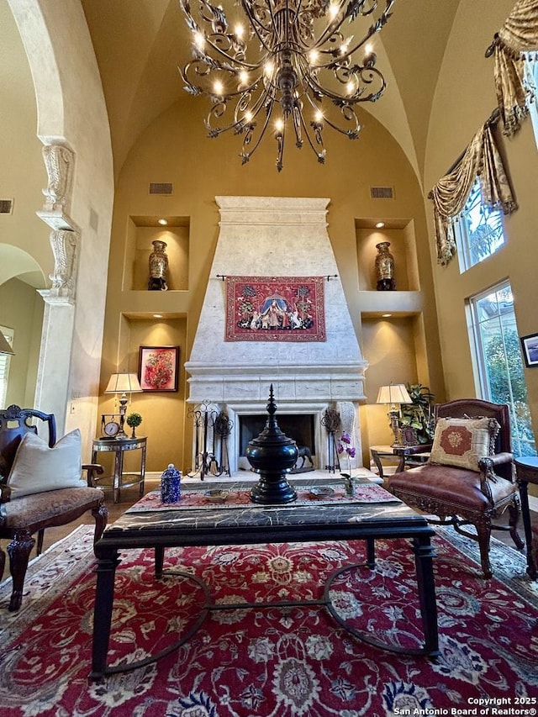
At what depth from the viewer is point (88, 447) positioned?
4.09 metres

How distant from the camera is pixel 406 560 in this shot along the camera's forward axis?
6.81ft

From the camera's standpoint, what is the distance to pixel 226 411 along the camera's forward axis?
4.28 metres

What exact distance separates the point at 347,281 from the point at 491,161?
6.97 ft

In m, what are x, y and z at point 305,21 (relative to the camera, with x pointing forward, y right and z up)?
(2.31, 0.28, 2.54)

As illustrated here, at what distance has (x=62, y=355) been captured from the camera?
3766 mm

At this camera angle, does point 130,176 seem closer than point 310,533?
No

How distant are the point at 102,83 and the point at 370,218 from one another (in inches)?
176

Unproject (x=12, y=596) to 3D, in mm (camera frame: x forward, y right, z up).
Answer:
(1674, -1401, -1298)

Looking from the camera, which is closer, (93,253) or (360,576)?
(360,576)

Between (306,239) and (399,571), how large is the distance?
430 cm

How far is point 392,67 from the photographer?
454 cm

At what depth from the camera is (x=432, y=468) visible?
99.1 inches

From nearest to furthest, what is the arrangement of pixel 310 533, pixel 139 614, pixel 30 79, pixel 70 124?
1. pixel 310 533
2. pixel 139 614
3. pixel 70 124
4. pixel 30 79

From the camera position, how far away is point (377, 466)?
4.20m

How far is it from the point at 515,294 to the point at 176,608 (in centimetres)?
406

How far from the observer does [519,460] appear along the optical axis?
1.95 meters

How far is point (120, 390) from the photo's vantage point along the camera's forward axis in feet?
13.2

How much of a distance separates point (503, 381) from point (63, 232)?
5650mm

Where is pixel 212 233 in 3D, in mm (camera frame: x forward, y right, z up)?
(4883, -903, 1993)

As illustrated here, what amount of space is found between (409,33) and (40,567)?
7265mm

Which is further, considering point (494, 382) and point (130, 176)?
point (130, 176)

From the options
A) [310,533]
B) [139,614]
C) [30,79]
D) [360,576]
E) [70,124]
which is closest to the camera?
[310,533]
